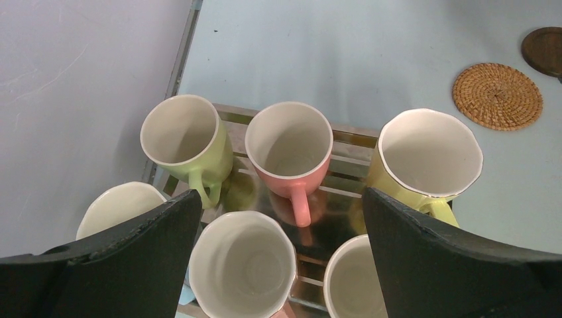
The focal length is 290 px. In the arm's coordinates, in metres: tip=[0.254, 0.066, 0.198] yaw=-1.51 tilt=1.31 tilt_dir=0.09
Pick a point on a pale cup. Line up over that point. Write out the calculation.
Pale cup: pixel (242, 264)
Where the gripper would land: (301, 248)
Error right in the image ≈ -0.066 m
Error up in the image ≈ -0.017 m
Image right, in the arm's axes = (cos(yaw), sin(yaw)) = (cos(-1.51), sin(-1.51)) = (0.061, -0.998)
Image up, in the arm's axes = (-sin(yaw), cos(yaw)) = (0.998, 0.061)
Move = error right × image right + error up × image up = -0.066 × (0.061, -0.998) + (-0.017) × (0.998, 0.061) = (-0.021, 0.065) m
Goal = tip + move = (0.254, 0.066) + (-0.021, 0.065) = (0.233, 0.131) m
Distance to move = √((-0.021)² + 0.065²) = 0.068 m
Lined up to begin with (within 0.02 m)? 0.068 ≥ 0.02, so no
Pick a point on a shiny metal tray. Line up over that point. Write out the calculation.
Shiny metal tray: pixel (344, 206)
Where the gripper would land: (301, 248)
Error right in the image ≈ 0.053 m
Error up in the image ≈ 0.047 m
Image right, in the arm's axes = (cos(yaw), sin(yaw)) = (cos(-1.51), sin(-1.51)) = (0.061, -0.998)
Image up, in the arm's axes = (-sin(yaw), cos(yaw)) = (0.998, 0.061)
Move = error right × image right + error up × image up = 0.053 × (0.061, -0.998) + 0.047 × (0.998, 0.061) = (0.050, -0.050) m
Goal = tip + move = (0.254, 0.066) + (0.050, -0.050) = (0.304, 0.016) m
Distance to move = √(0.050² + (-0.050)²) = 0.071 m
Lined up to begin with (within 0.02 m)? 0.071 ≥ 0.02, so no
